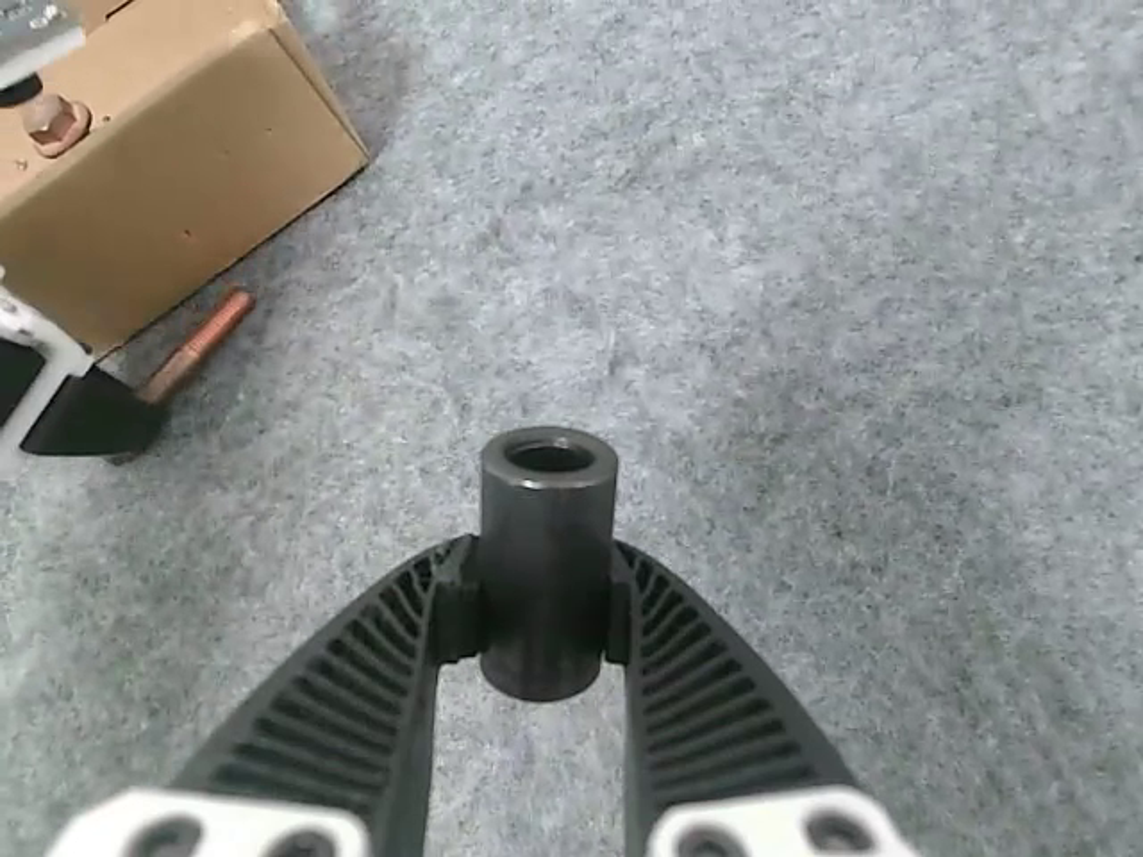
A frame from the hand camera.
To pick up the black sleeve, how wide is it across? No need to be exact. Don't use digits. Two centimetres.
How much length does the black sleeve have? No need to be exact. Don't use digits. Four centimetres.
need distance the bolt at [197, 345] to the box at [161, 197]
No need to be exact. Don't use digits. Five centimetres.
